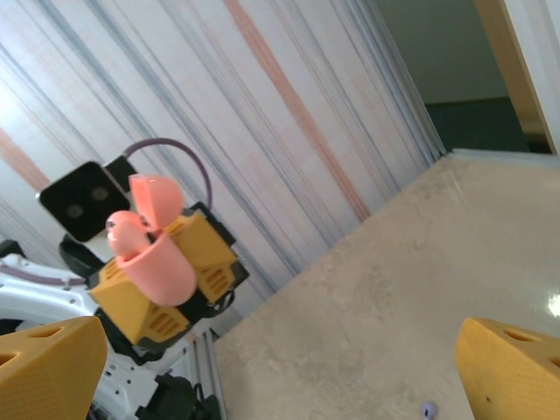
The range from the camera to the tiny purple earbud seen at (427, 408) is 41 centimetres.
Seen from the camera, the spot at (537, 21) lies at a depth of 58 centimetres.
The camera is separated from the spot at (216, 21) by 72 centimetres.
